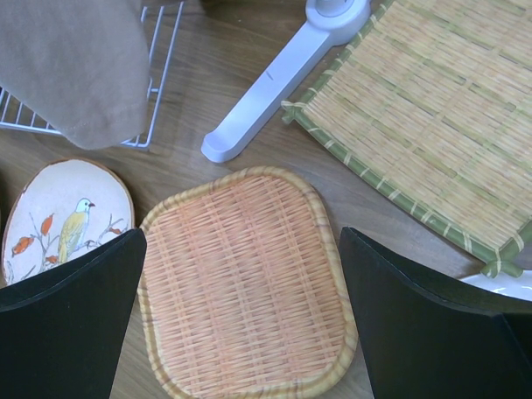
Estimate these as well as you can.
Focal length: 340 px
Question: To tow the bird plate at pixel (75, 206) closer to the centre of the photo, which side of it should the rope be tied to, right or left?
A) right
B) left
Answer: A) right

Question: Starting from the centre of the picture, which direction leads away from the bird plate at pixel (75, 206), left or right?
A) right
B) left
Answer: A) right

